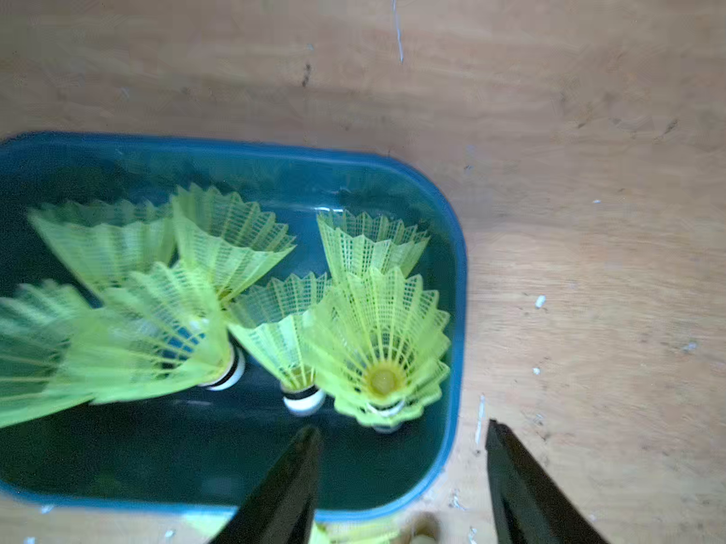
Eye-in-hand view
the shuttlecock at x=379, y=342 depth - 14.5 cm.
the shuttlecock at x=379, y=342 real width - 6.4 cm.
